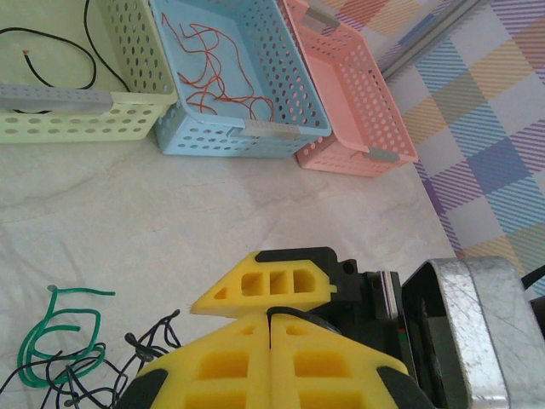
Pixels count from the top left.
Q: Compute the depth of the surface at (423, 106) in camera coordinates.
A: roughly 79.2 centimeters
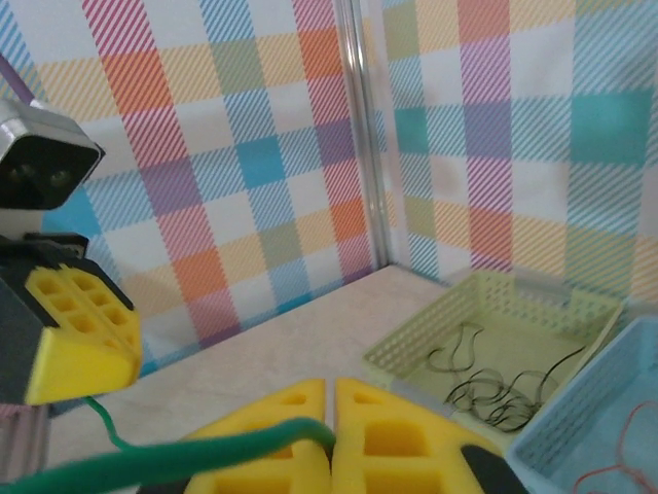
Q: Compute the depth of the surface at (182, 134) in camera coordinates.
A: roughly 69.8 centimeters
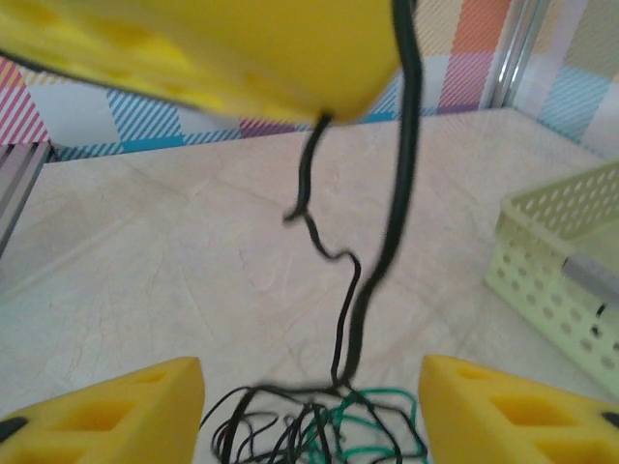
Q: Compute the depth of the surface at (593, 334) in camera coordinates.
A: roughly 24.3 centimeters
